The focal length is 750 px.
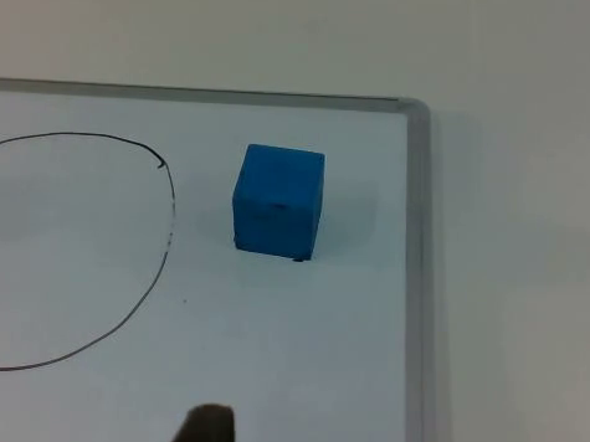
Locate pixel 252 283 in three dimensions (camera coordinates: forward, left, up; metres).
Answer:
(0.468, 0.026, -0.039)

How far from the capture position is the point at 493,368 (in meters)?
0.429

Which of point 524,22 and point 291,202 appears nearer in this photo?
point 291,202

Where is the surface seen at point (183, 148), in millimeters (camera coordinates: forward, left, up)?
(557, 82, 54)

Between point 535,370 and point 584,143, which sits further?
point 584,143

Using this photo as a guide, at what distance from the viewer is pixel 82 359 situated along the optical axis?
42.8 centimetres

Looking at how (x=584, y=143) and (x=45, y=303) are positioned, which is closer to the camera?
(x=45, y=303)

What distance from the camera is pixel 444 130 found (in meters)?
0.576

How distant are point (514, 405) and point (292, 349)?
0.125 meters

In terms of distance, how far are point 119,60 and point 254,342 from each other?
31.2cm

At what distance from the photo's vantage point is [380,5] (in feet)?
2.288

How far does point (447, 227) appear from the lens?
0.506 m

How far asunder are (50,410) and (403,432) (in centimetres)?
19.0

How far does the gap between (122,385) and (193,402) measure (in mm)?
42

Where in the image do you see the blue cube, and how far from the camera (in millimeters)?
(278, 200), 447 millimeters

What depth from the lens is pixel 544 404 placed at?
414 millimetres

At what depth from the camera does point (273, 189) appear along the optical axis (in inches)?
17.81

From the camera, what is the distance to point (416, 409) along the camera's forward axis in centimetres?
40.7
